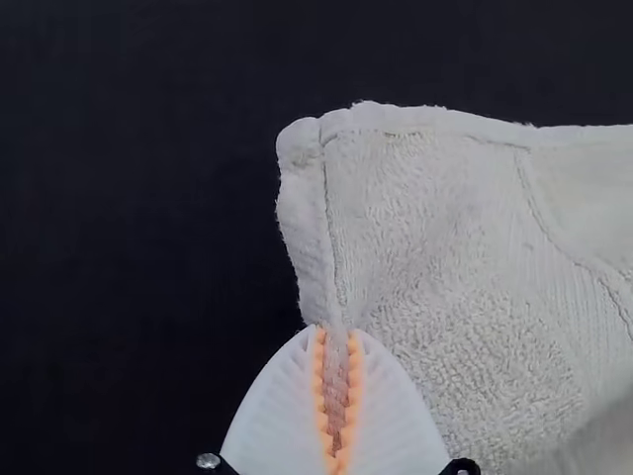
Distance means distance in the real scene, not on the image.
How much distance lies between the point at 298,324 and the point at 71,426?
91mm

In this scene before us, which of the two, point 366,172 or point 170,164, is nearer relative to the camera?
point 366,172

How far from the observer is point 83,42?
0.717ft

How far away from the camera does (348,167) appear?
0.514ft

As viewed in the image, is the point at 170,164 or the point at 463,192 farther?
the point at 170,164

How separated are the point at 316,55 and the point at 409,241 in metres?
0.114

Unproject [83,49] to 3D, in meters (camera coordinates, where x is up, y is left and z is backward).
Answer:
(0.094, 0.123, -0.217)

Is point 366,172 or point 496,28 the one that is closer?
point 366,172

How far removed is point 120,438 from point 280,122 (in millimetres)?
135

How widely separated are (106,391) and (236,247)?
0.070 metres

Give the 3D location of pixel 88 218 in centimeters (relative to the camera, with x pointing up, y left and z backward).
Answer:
(1.1, 9.6, -18.7)

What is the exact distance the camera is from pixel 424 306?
0.485 ft

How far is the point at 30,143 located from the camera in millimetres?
196

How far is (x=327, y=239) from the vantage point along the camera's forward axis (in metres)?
0.148

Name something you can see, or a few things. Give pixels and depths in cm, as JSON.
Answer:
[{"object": "towel", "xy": [465, 267], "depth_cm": 15.3}]

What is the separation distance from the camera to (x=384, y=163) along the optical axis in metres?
0.160

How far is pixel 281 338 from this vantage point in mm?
180

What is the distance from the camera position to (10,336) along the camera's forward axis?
0.167 meters
